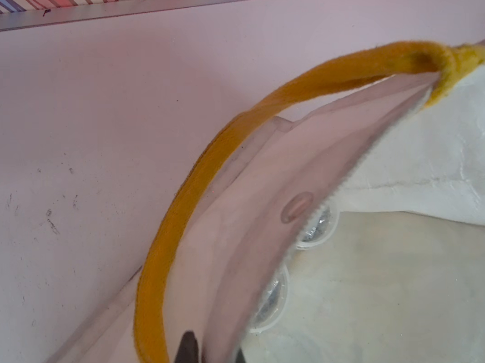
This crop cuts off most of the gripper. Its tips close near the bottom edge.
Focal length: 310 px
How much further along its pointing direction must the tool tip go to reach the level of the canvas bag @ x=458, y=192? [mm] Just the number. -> 119
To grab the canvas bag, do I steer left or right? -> right
